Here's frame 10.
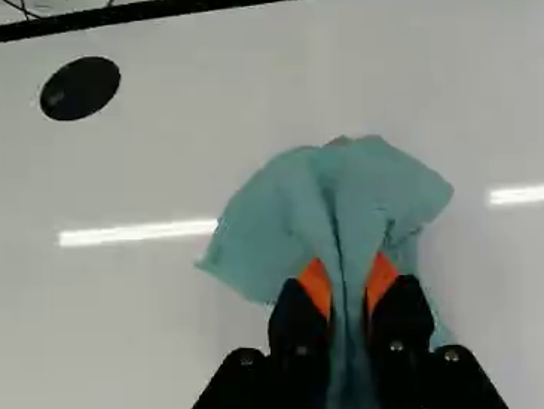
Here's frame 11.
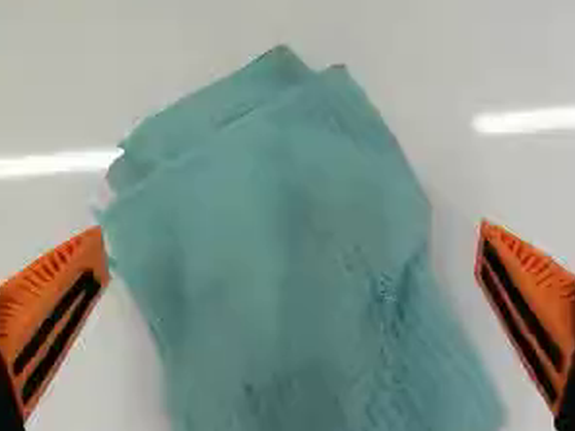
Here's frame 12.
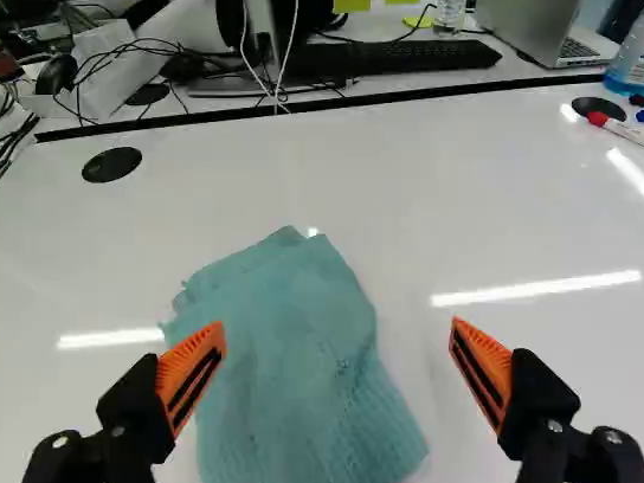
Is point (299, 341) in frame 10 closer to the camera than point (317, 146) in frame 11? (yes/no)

yes

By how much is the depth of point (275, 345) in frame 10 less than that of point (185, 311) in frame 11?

144 mm

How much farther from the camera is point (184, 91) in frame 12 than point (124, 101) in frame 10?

183 mm

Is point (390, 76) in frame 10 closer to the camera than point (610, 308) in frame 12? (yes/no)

no

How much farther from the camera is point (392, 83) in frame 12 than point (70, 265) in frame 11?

423 mm

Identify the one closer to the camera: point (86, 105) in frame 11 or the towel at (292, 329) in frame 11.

the towel at (292, 329) in frame 11

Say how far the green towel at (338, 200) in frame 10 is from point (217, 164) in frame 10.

216 mm

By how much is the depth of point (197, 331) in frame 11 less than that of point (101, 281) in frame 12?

51 mm

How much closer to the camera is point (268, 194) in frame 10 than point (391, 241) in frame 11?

82 mm

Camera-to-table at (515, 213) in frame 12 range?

347 mm

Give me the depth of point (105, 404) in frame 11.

268 mm

